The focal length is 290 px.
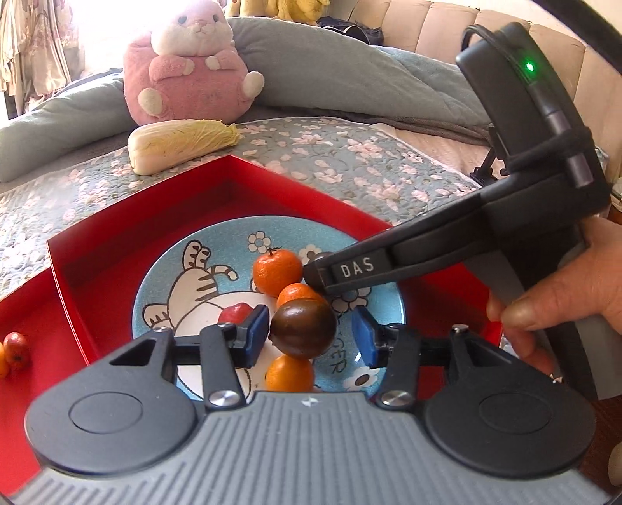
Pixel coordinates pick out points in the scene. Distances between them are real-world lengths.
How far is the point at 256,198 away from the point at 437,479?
0.319m

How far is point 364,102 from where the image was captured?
0.682 meters

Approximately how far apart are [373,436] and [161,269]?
22.2cm

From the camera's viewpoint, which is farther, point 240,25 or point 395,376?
point 240,25

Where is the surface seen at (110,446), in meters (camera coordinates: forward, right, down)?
(0.034, -0.038, 0.038)

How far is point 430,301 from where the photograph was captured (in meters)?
0.234

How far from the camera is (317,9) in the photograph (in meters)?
1.315

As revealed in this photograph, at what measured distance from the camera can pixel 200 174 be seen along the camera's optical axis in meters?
0.301

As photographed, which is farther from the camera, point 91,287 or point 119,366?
point 91,287

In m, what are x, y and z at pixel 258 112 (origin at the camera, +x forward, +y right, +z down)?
(0.702, -0.140, -0.347)

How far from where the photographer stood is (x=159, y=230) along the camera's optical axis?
281mm

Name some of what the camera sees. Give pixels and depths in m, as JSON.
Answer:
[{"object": "napa cabbage", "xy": [183, 144], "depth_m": 0.418}, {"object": "dark brown fruit", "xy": [303, 329], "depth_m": 0.140}, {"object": "blue cartoon plate", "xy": [163, 295], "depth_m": 0.210}, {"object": "pink plush", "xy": [187, 66], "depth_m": 0.478}, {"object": "red tray", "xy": [128, 229], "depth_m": 0.252}, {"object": "small orange fruit", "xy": [290, 374], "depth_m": 0.149}]

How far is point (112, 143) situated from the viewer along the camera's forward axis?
52.2cm

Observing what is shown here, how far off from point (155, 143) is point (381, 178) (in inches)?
14.20

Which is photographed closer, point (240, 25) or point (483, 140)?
point (240, 25)

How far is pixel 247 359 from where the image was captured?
105 mm

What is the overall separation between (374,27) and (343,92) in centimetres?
134.7

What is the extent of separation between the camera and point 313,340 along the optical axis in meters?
0.141
